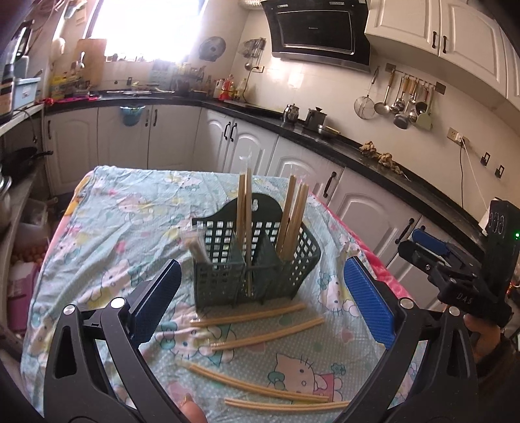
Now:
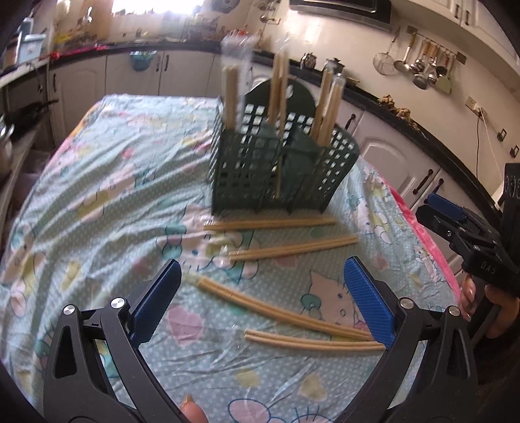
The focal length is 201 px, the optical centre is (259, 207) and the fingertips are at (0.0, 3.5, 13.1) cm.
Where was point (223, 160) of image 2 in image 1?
[200, 269]
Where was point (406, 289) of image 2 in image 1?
[370, 355]
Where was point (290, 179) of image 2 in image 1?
[259, 281]
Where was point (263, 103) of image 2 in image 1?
[232, 219]
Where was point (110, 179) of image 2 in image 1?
[109, 275]
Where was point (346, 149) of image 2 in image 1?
[310, 250]
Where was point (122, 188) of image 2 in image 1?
[121, 285]
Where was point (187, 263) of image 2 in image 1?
[180, 352]
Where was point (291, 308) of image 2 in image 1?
[260, 383]
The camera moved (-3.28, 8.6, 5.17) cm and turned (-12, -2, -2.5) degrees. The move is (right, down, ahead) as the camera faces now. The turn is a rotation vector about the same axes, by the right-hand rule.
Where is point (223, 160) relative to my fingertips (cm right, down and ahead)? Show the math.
Same point in image 1: (200, 269)
Lens distortion: too large to triangulate
Depth by eye ~ 19.5 cm
Right of the camera ~ -3.6 cm
Down from the camera ~ -4.7 cm
Offset = (right, down, depth) - fingertips = (-3.6, -4.7, 19.5) - (0.0, 3.5, 13.1) = (-3.6, -8.2, 6.4) cm
Is that point where the fingertips would close? no
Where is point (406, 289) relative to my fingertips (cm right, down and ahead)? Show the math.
Same point in image 1: (370, 355)
Lens distortion: too large to triangulate
Depth by eye ~ 22.7 cm
Right of the camera ~ 22.6 cm
Down from the camera ~ 12.7 cm
Offset = (right, down, depth) - fingertips = (22.6, 12.7, 22.7) - (0.0, 3.5, 13.1) = (22.6, 9.2, 9.6) cm
Is that point where the fingertips would close? no
